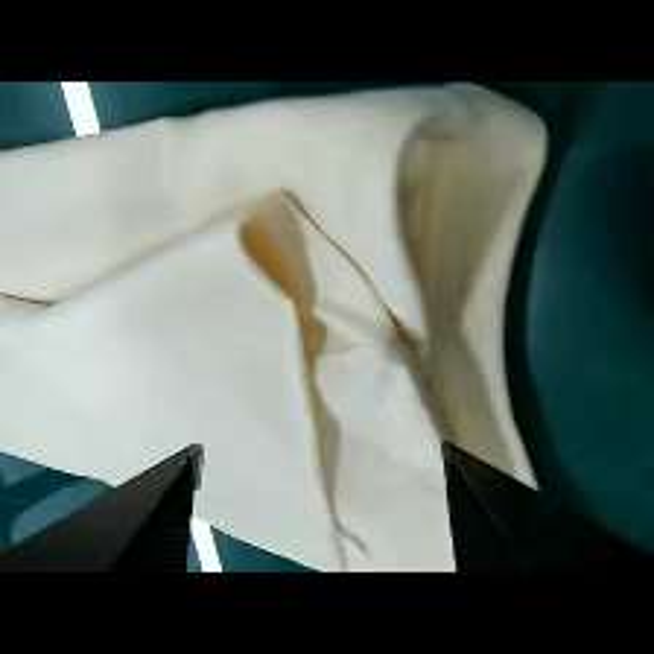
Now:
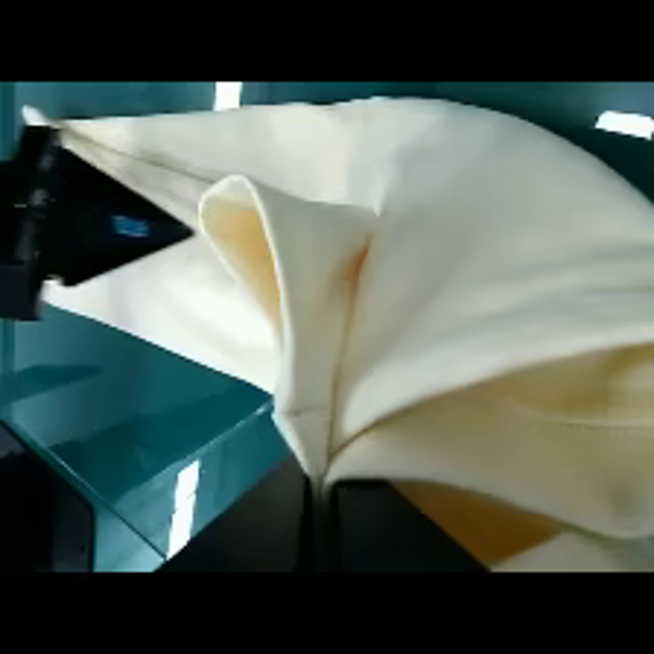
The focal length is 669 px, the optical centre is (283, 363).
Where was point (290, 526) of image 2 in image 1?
on the gripper
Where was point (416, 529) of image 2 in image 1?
on the gripper
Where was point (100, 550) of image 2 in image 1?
out of view
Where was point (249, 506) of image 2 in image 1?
on the gripper
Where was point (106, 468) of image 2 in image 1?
out of view
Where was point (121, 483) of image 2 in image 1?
out of view
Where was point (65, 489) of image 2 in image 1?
out of view
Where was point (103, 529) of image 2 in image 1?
out of view
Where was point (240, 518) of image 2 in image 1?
on the gripper
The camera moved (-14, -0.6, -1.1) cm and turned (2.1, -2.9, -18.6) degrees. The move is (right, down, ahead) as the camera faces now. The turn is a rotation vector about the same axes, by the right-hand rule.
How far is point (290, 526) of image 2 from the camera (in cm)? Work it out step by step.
Match in image 1: it moves with the camera, so can't triangulate
Estimated depth ≈ 12.1 cm
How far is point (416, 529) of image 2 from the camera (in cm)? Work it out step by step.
Match in image 1: it moves with the camera, so can't triangulate
Estimated depth ≈ 11.8 cm
